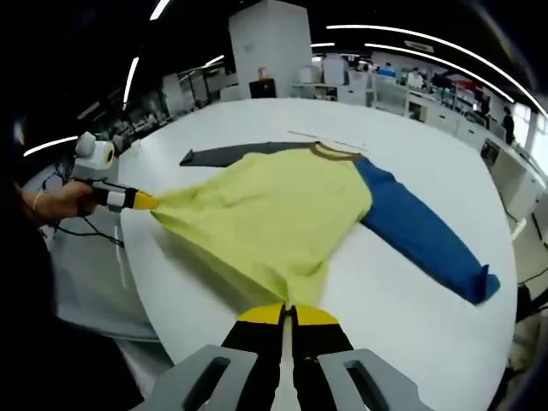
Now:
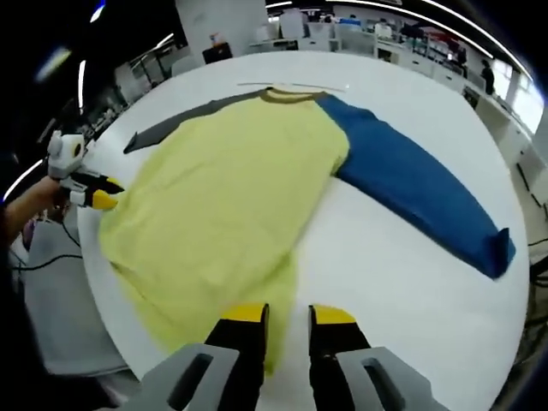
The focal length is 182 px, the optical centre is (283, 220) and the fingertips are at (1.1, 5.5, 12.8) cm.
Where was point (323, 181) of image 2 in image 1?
[349, 225]
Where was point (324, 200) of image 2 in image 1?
[348, 239]
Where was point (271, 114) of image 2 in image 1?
[316, 166]
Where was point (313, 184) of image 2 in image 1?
[341, 226]
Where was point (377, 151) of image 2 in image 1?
[391, 207]
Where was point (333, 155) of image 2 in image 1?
[359, 207]
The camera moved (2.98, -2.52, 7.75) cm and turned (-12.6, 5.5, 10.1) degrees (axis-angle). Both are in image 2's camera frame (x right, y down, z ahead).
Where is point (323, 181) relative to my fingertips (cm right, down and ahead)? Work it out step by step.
Same point in image 1: (349, 225)
Lens distortion: small
Corrected for the turn = (349, 225) rotated by (12.6, -5.5, -10.1) degrees = (328, 175)
Shift in y = 175 - 181 = -6 px, too small to triangulate
Depth by eye ≈ 17.5 cm
Right of the camera ≈ 3.9 cm
Down from the camera ≈ -3.9 cm
Offset = (right, down, depth) - fingertips = (3.9, -3.9, 17.5) - (1.1, 5.5, 12.8) = (2.8, -9.4, 4.7) cm
Between the fingers? no
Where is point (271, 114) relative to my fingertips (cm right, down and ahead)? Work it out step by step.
Same point in image 1: (316, 166)
Lens distortion: too large to triangulate
Depth by eye ≈ 25.6 cm
Right of the camera ≈ -1.9 cm
Down from the camera ≈ -17.0 cm
Offset = (right, down, depth) - fingertips = (-1.9, -17.0, 25.6) - (1.1, 5.5, 12.8) = (-3.0, -22.5, 12.8) cm
Between the fingers? no
